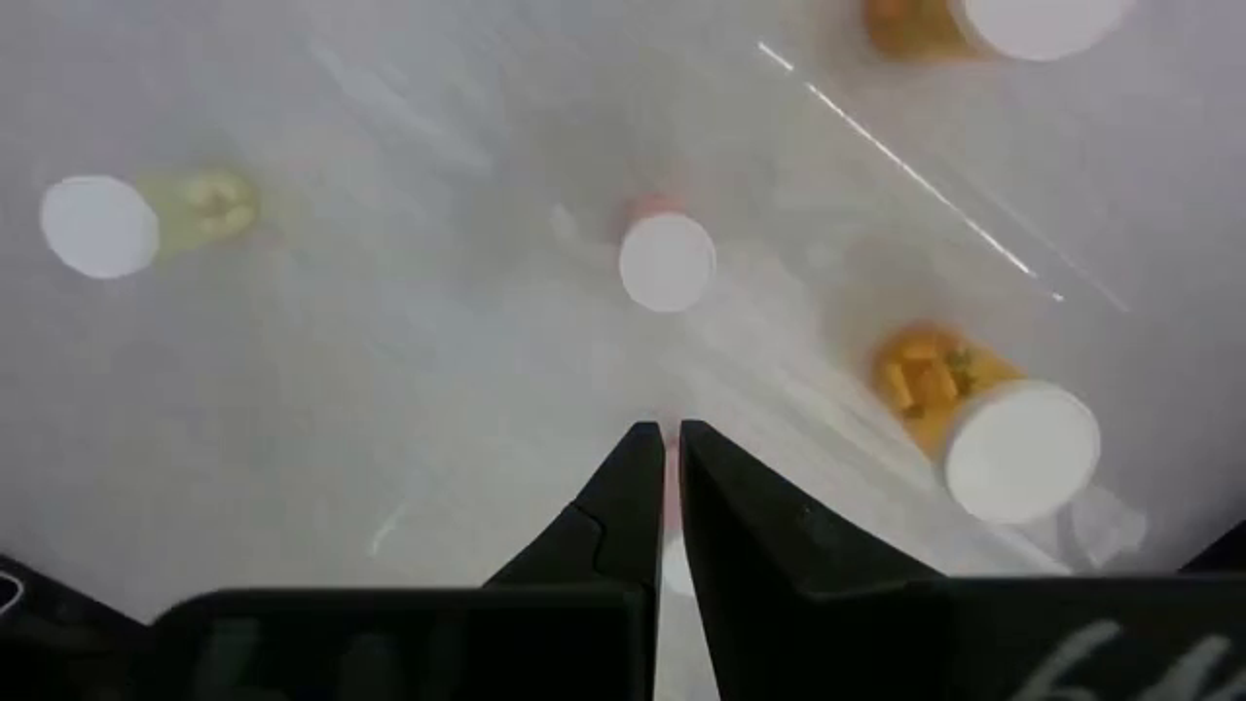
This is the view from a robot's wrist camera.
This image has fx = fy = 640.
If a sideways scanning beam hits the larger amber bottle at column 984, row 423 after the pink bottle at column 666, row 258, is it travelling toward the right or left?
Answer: Right
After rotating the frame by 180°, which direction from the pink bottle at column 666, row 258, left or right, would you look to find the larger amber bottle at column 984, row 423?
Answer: Left
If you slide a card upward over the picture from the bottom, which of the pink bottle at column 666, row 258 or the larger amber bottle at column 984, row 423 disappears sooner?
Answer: The larger amber bottle
